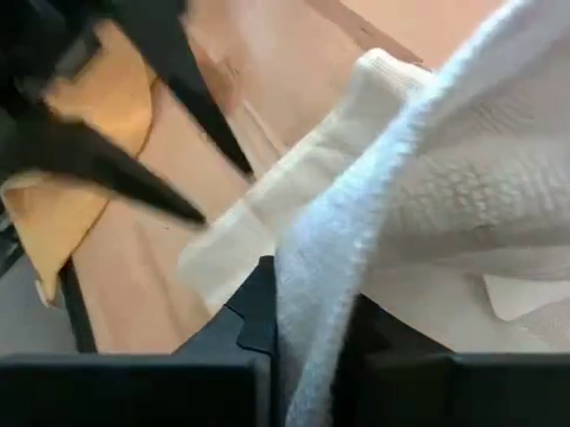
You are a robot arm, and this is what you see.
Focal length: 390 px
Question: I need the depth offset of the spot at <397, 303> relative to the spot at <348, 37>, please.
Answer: Around -0.063 metres.

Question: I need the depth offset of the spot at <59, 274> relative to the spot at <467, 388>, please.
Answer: Around 0.290 metres.

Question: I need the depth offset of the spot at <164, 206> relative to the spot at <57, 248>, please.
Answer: Around -0.182 metres.

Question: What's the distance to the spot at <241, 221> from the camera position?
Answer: Around 0.237 metres.

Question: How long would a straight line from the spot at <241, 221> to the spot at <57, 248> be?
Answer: Around 0.202 metres.

